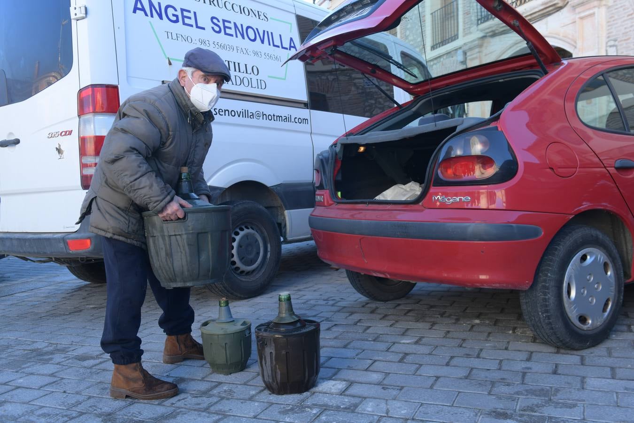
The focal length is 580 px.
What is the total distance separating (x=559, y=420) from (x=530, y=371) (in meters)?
0.59

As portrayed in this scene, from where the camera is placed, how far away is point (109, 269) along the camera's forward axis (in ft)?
9.36

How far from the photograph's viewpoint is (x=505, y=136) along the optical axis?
2.99 metres

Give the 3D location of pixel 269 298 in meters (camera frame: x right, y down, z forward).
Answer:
(-0.40, 0.75, 4.93)

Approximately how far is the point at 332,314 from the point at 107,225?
201 centimetres

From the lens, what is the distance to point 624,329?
358 centimetres

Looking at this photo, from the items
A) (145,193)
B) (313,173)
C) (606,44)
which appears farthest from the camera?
(606,44)

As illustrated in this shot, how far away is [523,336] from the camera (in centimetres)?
352

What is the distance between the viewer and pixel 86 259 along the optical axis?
4.57 m

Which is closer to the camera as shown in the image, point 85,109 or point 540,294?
point 540,294

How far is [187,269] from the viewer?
9.09 ft

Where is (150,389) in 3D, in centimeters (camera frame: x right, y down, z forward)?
(-81, 87, 281)

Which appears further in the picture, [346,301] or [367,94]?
[367,94]

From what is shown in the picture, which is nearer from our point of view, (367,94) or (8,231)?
(8,231)

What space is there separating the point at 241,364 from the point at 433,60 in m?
2.56

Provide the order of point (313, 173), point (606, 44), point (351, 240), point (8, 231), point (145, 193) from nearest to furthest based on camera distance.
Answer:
point (145, 193)
point (351, 240)
point (8, 231)
point (313, 173)
point (606, 44)

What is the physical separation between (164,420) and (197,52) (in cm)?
181

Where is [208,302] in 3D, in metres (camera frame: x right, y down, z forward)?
(-0.92, 0.77, 4.88)

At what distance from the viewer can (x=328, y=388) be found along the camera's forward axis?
2.84 metres

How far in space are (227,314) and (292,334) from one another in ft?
1.72

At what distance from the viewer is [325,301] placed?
188 inches

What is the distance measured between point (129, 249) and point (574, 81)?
263cm

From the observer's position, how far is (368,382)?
290cm
